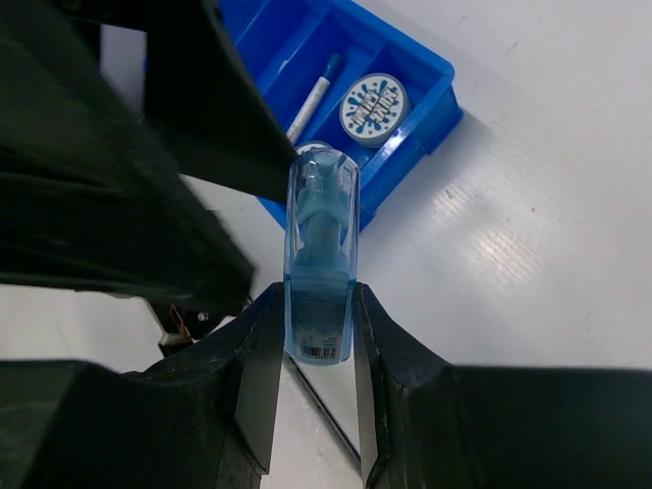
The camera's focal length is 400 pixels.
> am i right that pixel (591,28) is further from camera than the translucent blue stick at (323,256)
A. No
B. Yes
B. Yes
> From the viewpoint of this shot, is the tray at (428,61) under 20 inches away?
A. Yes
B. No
A. Yes
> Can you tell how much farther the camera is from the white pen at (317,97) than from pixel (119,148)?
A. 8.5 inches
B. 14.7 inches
B. 14.7 inches
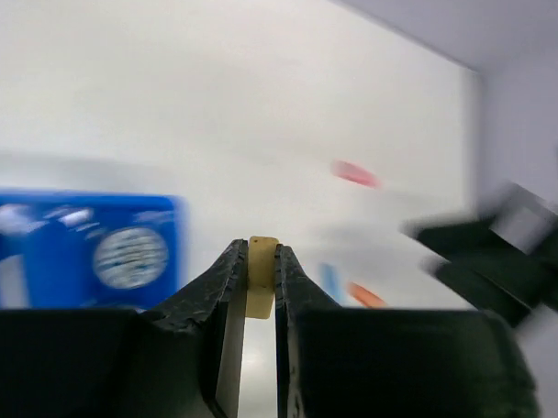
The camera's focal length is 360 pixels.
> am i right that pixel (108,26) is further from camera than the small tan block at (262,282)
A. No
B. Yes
B. Yes
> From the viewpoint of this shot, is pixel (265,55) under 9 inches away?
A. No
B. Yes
A. No
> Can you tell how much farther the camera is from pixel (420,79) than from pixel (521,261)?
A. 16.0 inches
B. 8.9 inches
A. 16.0 inches
